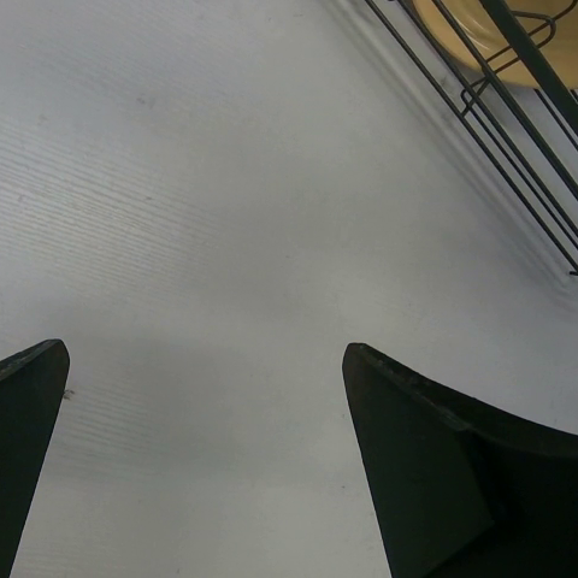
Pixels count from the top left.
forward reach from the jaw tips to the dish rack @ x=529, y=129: 22.3 cm
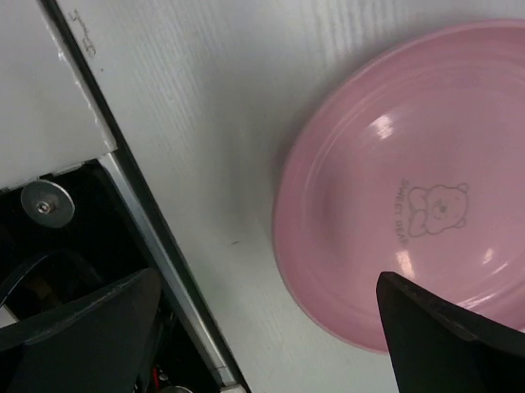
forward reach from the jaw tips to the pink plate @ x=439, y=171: 7.9 cm
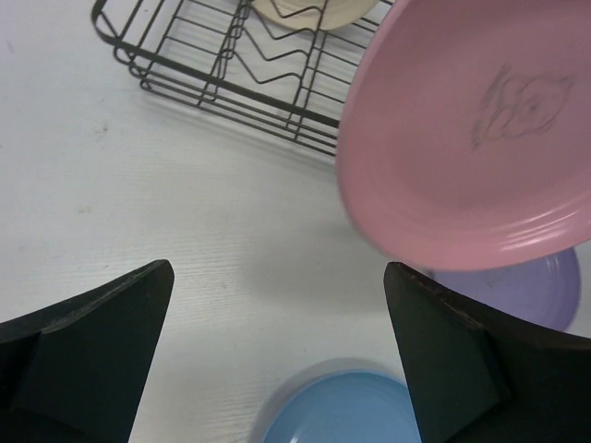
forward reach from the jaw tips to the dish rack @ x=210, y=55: 32.6 cm
